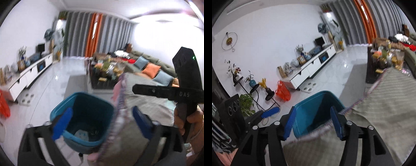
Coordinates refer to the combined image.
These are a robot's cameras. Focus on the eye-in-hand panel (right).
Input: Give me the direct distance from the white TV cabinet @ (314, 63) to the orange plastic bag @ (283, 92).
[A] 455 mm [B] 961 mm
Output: [B]
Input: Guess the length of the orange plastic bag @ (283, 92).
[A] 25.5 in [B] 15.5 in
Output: [B]
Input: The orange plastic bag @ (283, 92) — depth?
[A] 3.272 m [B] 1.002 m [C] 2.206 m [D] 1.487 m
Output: [D]
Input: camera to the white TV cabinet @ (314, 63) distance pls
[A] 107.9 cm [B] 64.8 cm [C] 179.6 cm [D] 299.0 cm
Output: [C]
